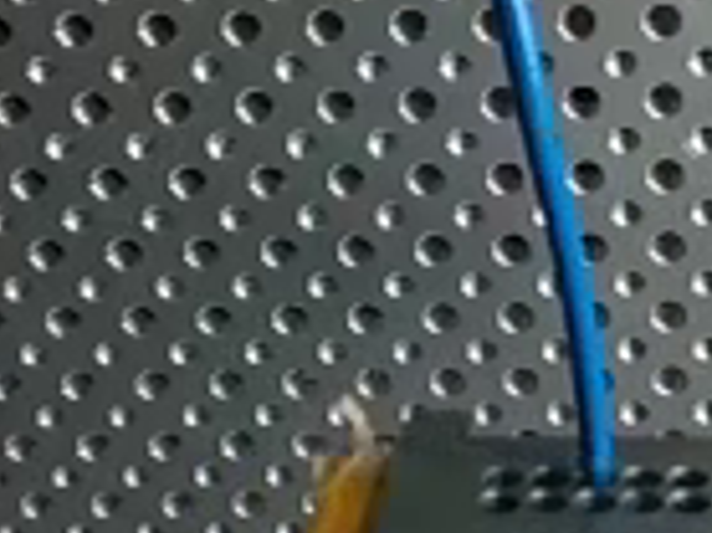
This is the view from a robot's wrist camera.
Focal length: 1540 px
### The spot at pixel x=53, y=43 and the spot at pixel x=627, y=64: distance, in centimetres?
~13.8 cm.

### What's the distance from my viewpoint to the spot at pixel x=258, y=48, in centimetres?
~38.0 cm.

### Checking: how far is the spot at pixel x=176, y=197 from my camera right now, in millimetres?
~404 mm.

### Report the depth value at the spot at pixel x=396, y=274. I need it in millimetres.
~403 mm.

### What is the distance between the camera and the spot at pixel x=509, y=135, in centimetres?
~37.9 cm.

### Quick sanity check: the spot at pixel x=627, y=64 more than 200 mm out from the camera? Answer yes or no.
Yes.

